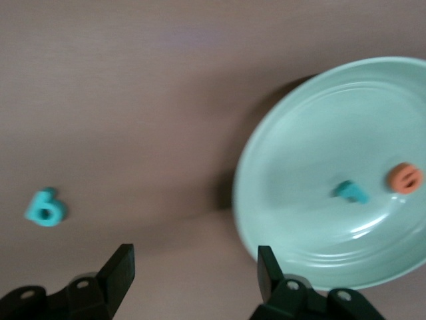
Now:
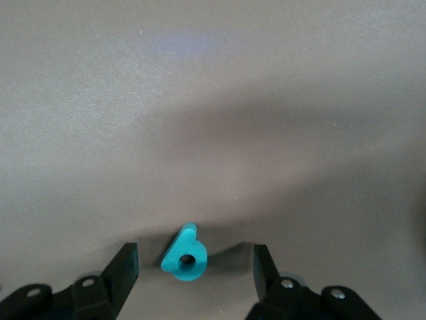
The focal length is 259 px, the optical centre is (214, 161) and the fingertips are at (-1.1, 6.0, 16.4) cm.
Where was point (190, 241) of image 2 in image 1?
[43, 200]
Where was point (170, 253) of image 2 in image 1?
[29, 207]
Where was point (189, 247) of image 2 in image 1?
[43, 203]
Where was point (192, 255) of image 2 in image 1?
[47, 209]
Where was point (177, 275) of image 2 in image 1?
[36, 221]
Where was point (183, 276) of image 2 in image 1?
[42, 223]
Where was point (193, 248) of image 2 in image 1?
[47, 205]
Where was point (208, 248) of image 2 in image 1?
[66, 203]
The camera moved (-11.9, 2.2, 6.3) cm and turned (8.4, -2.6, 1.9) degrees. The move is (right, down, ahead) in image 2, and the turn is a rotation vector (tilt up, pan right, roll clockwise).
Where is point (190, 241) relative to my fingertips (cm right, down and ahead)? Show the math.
Match in image 1: (43, 200)
Lens distortion: small
Without the rotation = (43, 200) rotated by (-8.4, 2.6, -1.9) degrees = (56, 244)
Parallax in x = 56 - 190 = -134 px
Pixels from centre = 56 - 214 = -158 px
Depth = (focal length · move right - pixels from centre · move ahead) / parallax = (259 · (-11.9) - (-158) · 6.3) / (-134) = (-3082.1 - (-995.4)) / (-134) = -2086.7 / (-134) = 15.6 cm
Right of the camera = (x - centre x) · depth / focal length = (190 - 214) · 15.6 / 259 = -1.4 cm
Down from the camera = (y - centre y) · depth / focal length = (241 - 161) · 15.6 / 259 = 4.8 cm
From the fingertips = (right, down, depth) - fingertips = (-1.4, 4.8, 15.6) - (-1.1, 6.0, 16.4) = (-0.3, -1.2, -0.8) cm
Between the fingers? maybe
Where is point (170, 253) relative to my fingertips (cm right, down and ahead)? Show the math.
Match in image 1: (29, 207)
Lens distortion: small
Without the rotation = (29, 207) rotated by (-8.4, 2.6, -1.9) degrees = (42, 251)
Parallax in x = 42 - 170 = -128 px
Pixels from centre = 42 - 214 = -172 px
Depth = (focal length · move right - pixels from centre · move ahead) / parallax = (259 · (-11.9) - (-172) · 6.3) / (-128) = (-3082.1 - (-1083.6)) / (-128) = -1998.5 / (-128) = 15.6 cm
Right of the camera = (x - centre x) · depth / focal length = (170 - 214) · 15.6 / 259 = -2.7 cm
Down from the camera = (y - centre y) · depth / focal length = (253 - 161) · 15.6 / 259 = 5.5 cm
From the fingertips = (right, down, depth) - fingertips = (-2.7, 5.5, 15.6) - (-1.1, 6.0, 16.4) = (-1.6, -0.5, -0.8) cm
Between the fingers? yes
